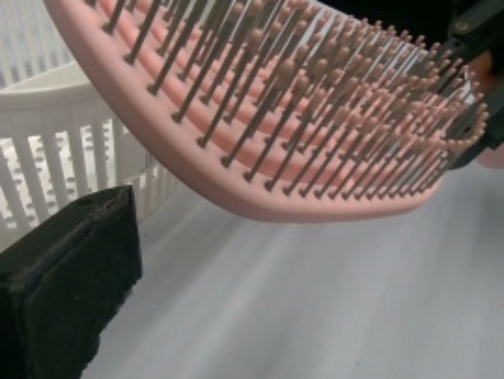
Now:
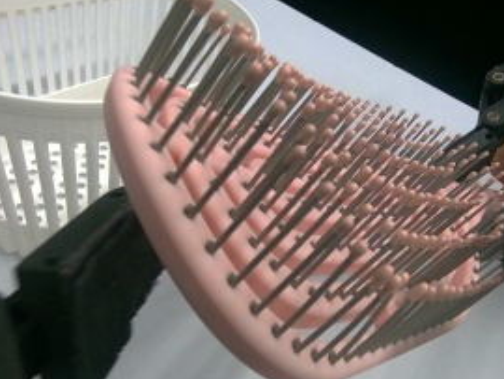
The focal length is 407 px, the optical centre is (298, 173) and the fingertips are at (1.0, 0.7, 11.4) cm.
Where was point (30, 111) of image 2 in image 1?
[4, 105]
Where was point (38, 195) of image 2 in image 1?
[26, 194]
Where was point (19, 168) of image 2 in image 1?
[1, 171]
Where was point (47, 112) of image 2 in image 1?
[23, 104]
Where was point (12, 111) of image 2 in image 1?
out of view
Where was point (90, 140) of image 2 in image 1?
[72, 126]
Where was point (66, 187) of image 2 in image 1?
[53, 182]
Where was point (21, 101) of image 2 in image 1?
out of view
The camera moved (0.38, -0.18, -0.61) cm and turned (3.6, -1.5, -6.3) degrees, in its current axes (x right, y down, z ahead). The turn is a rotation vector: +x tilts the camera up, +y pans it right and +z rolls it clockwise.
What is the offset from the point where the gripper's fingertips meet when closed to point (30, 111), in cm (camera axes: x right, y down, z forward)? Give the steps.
Match in image 1: (4, 105)
Lens distortion: small
Without the rotation = (4, 105) rotated by (-3.6, 1.5, 6.3) degrees = (30, 102)
Parallax in y = 102 - 111 = -9 px, too small to triangulate
Depth by eye ~ 12.8 cm
Right of the camera = (x - centre x) * depth / focal length = (30 - 298) * 12.8 / 407 = -8.4 cm
Down from the camera = (y - centre y) * depth / focal length = (111 - 173) * 12.8 / 407 = -1.9 cm
Offset = (right, down, depth) - fingertips = (-8.4, -1.9, 12.8) - (1.0, 0.7, 11.4) = (-9.4, -2.6, 1.4) cm
Would closing now pinch that exact spot? no
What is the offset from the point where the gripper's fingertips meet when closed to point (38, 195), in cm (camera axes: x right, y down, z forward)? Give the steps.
Match in image 1: (26, 194)
Lens distortion: small
Without the rotation = (26, 194) rotated by (-3.6, 1.5, 6.3) degrees = (38, 190)
Parallax in y = 190 - 195 = -5 px, too small to triangulate
Depth by eye ~ 17.8 cm
Right of the camera = (x - centre x) * depth / focal length = (38 - 298) * 17.8 / 407 = -11.4 cm
Down from the camera = (y - centre y) * depth / focal length = (195 - 173) * 17.8 / 407 = 1.0 cm
Offset = (right, down, depth) - fingertips = (-11.4, 1.0, 17.8) - (1.0, 0.7, 11.4) = (-12.4, 0.3, 6.4) cm
Would closing now pinch that exact spot? no
